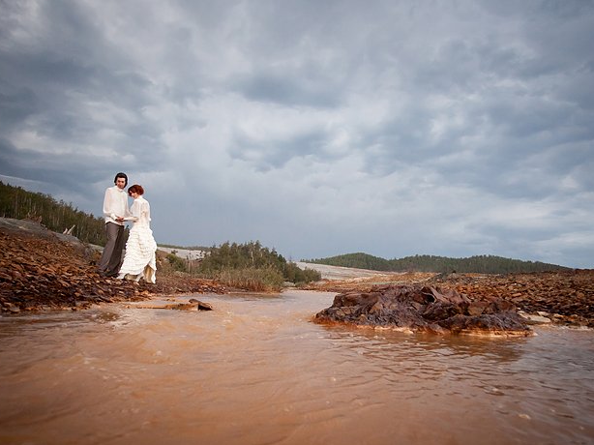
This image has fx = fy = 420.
distance from camera to the stone at pixel column 426, row 311: 4.73 m
